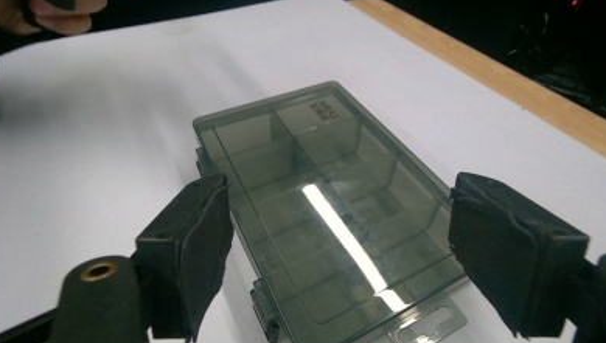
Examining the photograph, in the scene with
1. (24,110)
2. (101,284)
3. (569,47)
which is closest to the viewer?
(101,284)

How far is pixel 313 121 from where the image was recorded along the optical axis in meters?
0.275

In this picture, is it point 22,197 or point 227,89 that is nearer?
point 22,197

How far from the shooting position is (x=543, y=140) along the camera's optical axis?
32.5cm

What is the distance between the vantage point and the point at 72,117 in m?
0.343

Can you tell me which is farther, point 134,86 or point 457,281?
point 134,86

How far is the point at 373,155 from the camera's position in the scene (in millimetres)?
255

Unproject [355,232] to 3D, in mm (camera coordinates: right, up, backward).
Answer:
(32, -37, -206)

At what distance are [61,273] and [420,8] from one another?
5.131 ft

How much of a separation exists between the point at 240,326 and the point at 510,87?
425 millimetres

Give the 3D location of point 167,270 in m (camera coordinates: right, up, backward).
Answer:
(-0.026, -0.019, -0.065)

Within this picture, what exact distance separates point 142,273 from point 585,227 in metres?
0.314

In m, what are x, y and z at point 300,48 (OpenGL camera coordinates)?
(-0.003, 0.163, -0.448)

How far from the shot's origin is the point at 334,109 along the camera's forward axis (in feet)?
0.948

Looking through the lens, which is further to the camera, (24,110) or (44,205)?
(24,110)

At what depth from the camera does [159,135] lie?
0.325 m

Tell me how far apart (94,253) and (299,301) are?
0.158 m

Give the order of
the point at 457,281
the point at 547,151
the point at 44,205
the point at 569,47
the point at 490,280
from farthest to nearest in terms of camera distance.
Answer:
the point at 569,47, the point at 547,151, the point at 44,205, the point at 457,281, the point at 490,280

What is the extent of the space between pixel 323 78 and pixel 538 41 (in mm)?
1595

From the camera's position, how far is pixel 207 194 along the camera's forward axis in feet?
0.274

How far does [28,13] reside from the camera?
26.3 centimetres

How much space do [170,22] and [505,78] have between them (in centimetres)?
47.5

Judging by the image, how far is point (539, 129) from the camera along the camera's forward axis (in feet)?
1.101
